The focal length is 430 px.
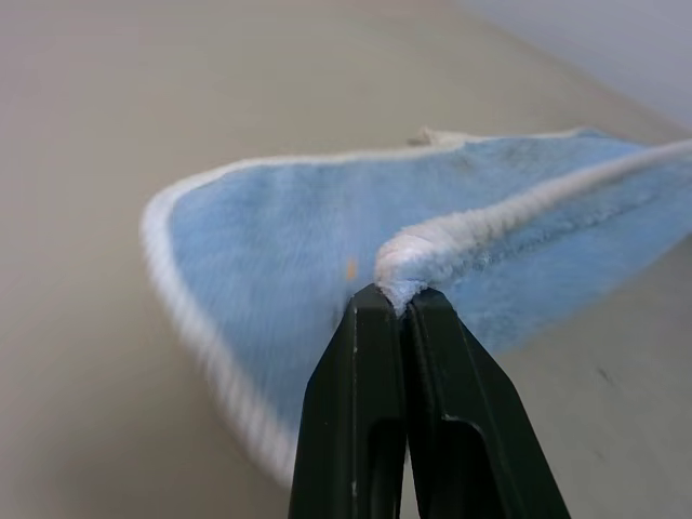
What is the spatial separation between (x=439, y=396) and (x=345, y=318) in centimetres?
2.2

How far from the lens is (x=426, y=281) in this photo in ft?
0.30

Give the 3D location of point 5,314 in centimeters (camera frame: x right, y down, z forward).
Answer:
(-10.4, 1.6, 12.8)

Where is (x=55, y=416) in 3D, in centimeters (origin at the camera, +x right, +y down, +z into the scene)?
(-8.0, 4.3, 11.6)

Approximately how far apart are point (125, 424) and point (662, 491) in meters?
0.19

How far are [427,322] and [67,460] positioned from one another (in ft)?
0.34

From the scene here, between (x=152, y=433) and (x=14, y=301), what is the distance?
0.212ft

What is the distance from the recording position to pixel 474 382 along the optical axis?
0.06m

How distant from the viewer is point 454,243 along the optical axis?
10.4cm

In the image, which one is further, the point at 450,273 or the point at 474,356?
the point at 450,273

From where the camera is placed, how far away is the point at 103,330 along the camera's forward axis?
0.429 ft

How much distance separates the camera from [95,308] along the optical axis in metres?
0.14

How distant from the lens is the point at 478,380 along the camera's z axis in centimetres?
6.5

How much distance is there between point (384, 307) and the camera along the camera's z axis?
3.08 inches

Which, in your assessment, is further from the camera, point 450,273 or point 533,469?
point 450,273

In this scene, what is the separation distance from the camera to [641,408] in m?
0.19

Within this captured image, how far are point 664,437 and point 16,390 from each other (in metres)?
0.24

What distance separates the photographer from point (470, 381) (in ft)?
0.21

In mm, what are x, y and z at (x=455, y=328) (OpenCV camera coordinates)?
(19, 12, 74)

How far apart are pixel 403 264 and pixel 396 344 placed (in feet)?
0.08

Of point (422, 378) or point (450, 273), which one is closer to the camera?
point (422, 378)
